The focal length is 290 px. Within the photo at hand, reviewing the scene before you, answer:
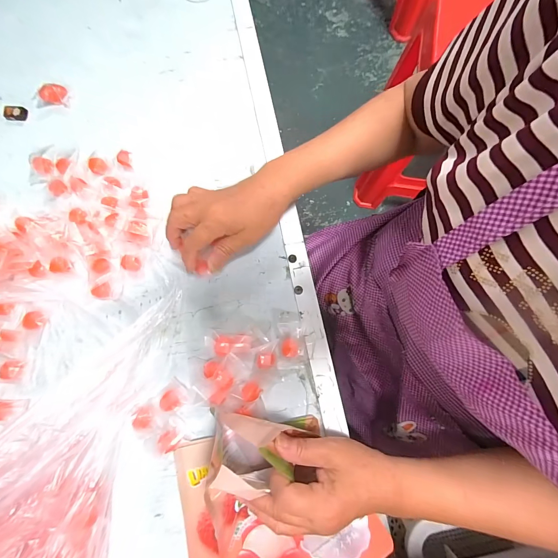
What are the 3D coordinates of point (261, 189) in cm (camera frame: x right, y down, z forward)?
(-1.8, -9.2, 29.4)

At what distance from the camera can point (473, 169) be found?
19.9 cm

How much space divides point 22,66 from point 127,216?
0.298m

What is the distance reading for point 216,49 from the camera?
0.404 m

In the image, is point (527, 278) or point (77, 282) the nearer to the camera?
point (527, 278)

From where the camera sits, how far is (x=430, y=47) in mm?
713

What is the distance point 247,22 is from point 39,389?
1.791 feet

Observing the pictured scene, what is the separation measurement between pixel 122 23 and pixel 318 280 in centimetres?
47.1

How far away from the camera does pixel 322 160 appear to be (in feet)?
1.011

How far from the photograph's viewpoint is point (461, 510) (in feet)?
0.830

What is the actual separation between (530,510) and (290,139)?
1.137 meters

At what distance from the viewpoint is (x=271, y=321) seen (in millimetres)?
335

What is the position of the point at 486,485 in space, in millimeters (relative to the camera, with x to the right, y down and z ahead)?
(187, 187, 257)

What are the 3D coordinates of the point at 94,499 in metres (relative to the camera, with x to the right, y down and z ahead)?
(-0.179, 0.213, 0.281)

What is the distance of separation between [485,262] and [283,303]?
0.661 feet

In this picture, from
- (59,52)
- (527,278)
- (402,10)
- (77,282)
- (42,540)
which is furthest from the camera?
(402,10)

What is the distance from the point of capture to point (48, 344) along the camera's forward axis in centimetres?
33.8

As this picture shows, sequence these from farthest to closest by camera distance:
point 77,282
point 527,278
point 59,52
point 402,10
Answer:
point 402,10
point 59,52
point 77,282
point 527,278

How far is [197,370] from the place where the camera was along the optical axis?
1.047ft

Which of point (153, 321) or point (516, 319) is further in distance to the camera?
point (153, 321)

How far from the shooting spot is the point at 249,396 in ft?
1.009

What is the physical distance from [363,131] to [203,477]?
40.8 cm
